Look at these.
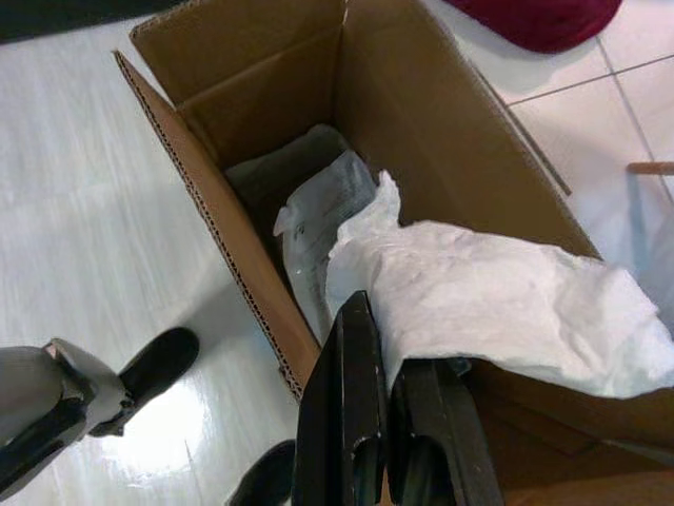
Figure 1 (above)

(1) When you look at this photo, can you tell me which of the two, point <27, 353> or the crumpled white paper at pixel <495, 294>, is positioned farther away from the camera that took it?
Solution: point <27, 353>
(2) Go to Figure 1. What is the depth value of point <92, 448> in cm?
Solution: around 57.4 cm
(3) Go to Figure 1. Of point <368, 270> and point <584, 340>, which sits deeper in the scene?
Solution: point <368, 270>
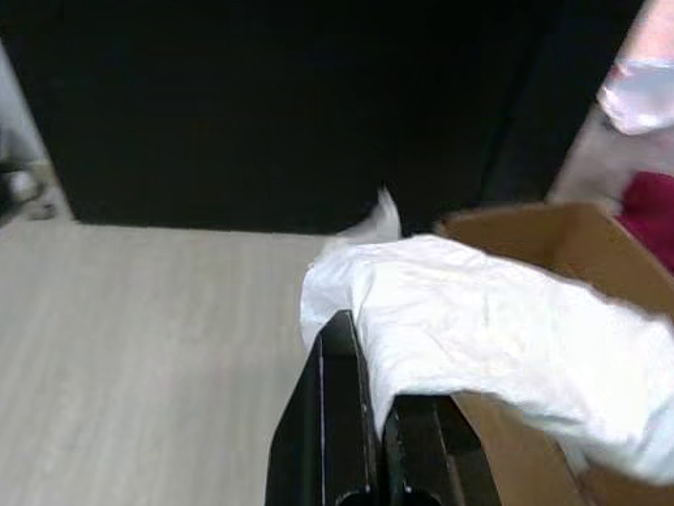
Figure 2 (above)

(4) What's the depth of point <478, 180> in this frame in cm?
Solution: around 91.0 cm
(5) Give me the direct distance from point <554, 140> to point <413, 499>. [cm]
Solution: around 89.1 cm
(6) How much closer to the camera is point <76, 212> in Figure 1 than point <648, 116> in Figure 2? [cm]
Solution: 34.7 cm
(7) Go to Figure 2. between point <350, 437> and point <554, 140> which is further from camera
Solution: point <554, 140>
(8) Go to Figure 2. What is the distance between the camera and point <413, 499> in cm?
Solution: around 6.5 cm
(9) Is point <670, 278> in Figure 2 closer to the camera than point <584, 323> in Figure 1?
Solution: no
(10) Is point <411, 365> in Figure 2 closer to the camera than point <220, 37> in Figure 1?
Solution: yes
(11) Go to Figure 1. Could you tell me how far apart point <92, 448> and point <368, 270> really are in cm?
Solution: around 63.9 cm
